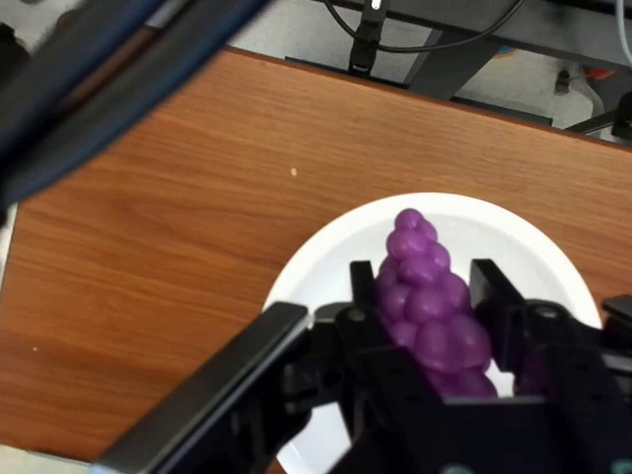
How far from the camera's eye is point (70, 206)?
36.4 centimetres

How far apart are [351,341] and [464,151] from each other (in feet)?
0.880

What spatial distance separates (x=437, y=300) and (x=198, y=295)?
0.845 ft

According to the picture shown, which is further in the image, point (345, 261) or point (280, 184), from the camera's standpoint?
point (280, 184)

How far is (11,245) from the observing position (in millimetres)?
367

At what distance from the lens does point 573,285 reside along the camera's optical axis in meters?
0.271

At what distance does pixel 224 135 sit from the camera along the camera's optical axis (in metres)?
0.354

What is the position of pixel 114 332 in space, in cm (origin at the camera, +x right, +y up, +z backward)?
(-14.8, -7.1, -36.6)

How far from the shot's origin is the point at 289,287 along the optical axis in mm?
286

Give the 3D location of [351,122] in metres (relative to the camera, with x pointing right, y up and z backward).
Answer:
(0.026, 0.083, -0.348)

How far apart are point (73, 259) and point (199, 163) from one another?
4.58 inches

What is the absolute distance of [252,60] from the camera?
0.351 metres

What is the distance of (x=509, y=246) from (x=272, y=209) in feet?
0.543

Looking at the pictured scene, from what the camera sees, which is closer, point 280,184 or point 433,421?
point 433,421

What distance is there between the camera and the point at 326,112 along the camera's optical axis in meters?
0.349

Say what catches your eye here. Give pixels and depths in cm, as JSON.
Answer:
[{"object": "grapes", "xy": [429, 303], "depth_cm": 13.3}, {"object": "bowl", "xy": [308, 257], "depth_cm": 28.4}]

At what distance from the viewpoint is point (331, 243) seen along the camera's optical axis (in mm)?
283

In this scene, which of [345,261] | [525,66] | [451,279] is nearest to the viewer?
[451,279]
